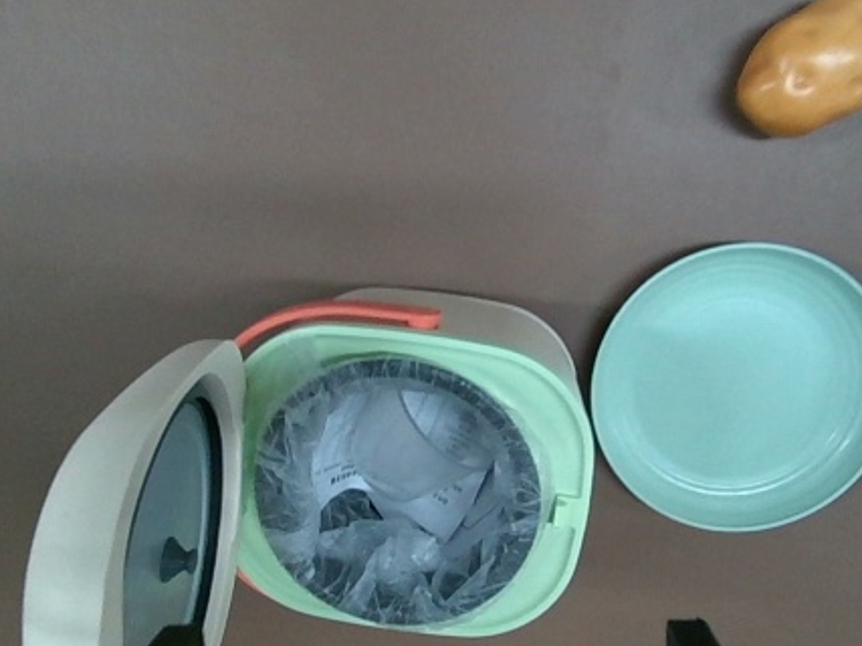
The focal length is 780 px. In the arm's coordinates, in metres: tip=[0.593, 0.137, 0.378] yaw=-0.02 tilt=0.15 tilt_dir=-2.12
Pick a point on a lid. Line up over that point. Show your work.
Lid: pixel (89, 527)
Going straight down, the gripper lands at: (524, 281)
Offset right in the picture ≈ -0.119 m
Offset up in the picture ≈ -0.018 m
Picture right, in the arm's axes = (cos(yaw), sin(yaw)) = (cos(-0.02), sin(-0.02)) = (1.000, -0.020)
Picture up, in the arm's axes = (-sin(yaw), cos(yaw)) = (0.020, 1.000)
Move = offset right · picture right + offset up · picture up = -0.119 · (1.000, -0.020) + (-0.018) · (0.020, 1.000) = (-0.119, -0.016) m
Goal = tip + move = (0.593, 0.137) + (-0.119, -0.016) = (0.474, 0.121) m
Length of the move = √((-0.119)² + (-0.016)²) = 0.120 m
Lined up already (within 0.02 m)? 0.120 ≥ 0.02, so no
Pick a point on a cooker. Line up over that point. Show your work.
Cooker: pixel (513, 556)
Going straight down, the gripper lands at: (524, 281)
Offset right in the picture ≈ 0.002 m
Offset up in the picture ≈ -0.099 m
Picture right, in the arm's axes = (cos(yaw), sin(yaw)) = (cos(-0.02), sin(-0.02)) = (1.000, -0.020)
Picture up, in the arm's axes = (-sin(yaw), cos(yaw)) = (0.020, 1.000)
Move = offset right · picture right + offset up · picture up = 0.002 · (1.000, -0.020) + (-0.099) · (0.020, 1.000) = (0.000, -0.099) m
Goal = tip + move = (0.593, 0.137) + (0.000, -0.099) = (0.593, 0.038) m
Length of the move = √(0.000² + (-0.099)²) = 0.099 m
Lined up already (within 0.02 m)? 0.099 ≥ 0.02, so no
